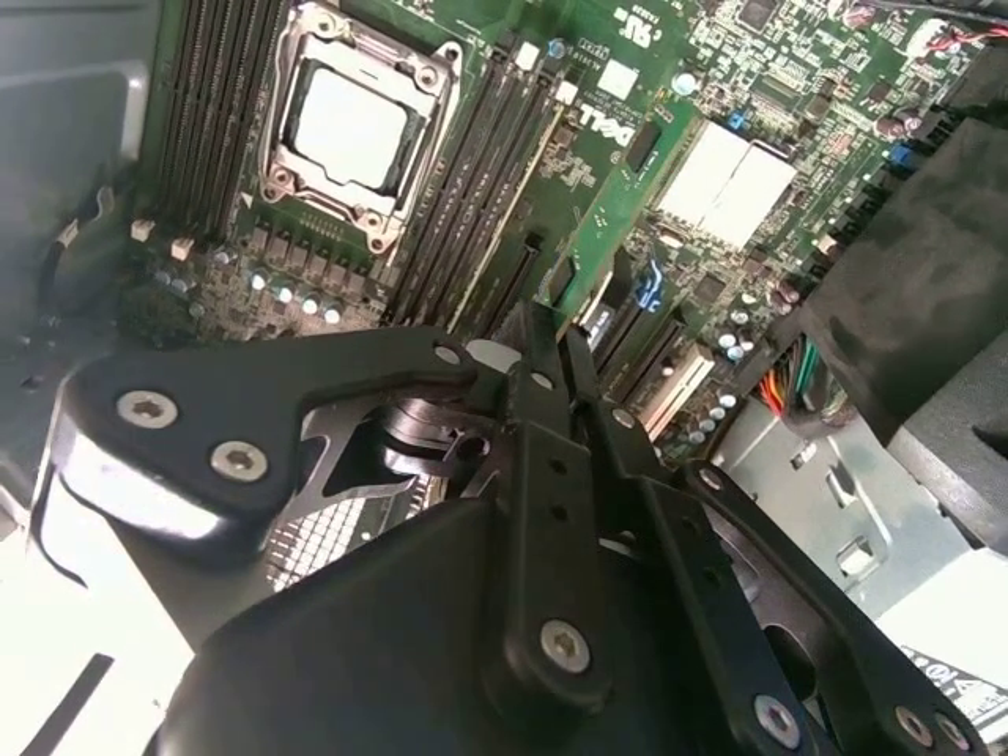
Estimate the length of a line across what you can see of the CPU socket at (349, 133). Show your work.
Actual size ≈ 8.2 cm
Endpoints: (327, 212), (379, 34)
Apparent size = √((379 − 327)² + (212 − 34)²) = 185 px
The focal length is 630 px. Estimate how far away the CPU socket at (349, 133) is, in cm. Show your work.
Distance = focal length × actual size / apparent size = 630 × 8.2 / 185 = 27.9 cm
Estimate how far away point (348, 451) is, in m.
0.11
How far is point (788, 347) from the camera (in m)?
0.29
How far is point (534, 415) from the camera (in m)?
0.11
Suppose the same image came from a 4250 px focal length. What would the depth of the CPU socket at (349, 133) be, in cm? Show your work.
Distance = focal length × actual size / apparent size = 4250 × 8.2 / 185 = 188.4 cm
